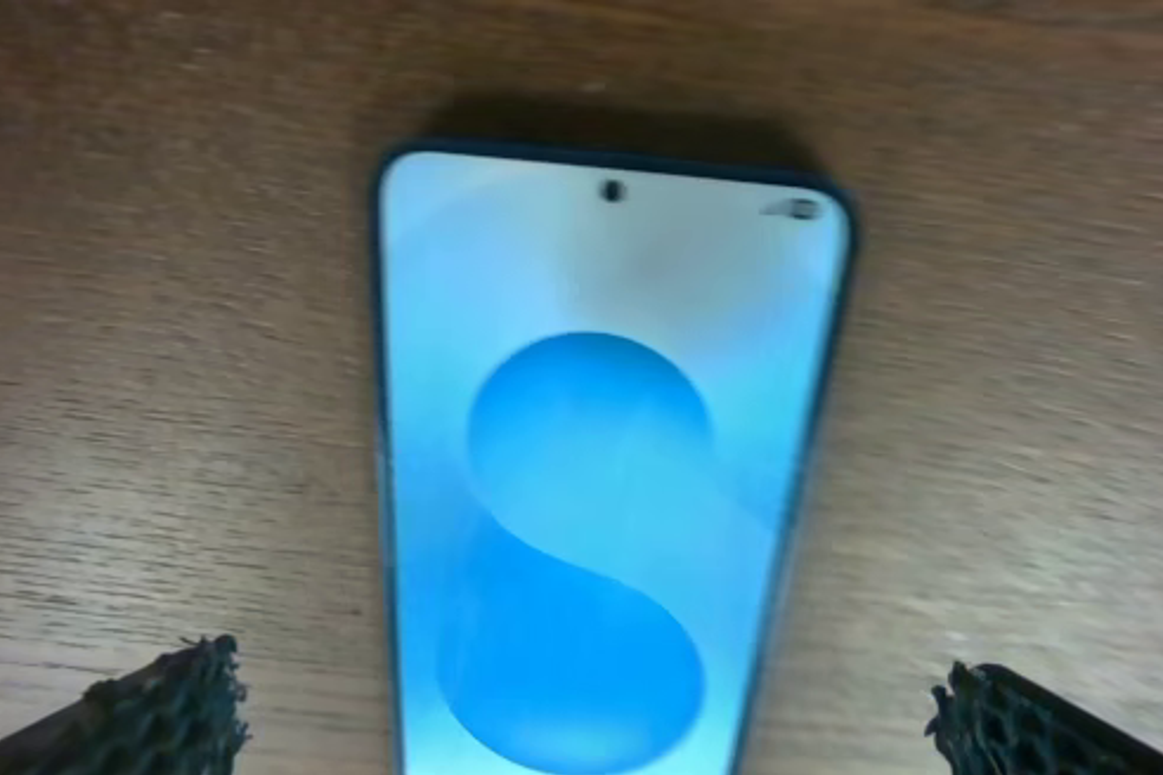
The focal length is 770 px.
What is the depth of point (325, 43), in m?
0.117
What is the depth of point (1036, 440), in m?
0.137
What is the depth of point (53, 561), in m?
0.163
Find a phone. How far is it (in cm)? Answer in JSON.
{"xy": [613, 287], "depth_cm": 12.1}
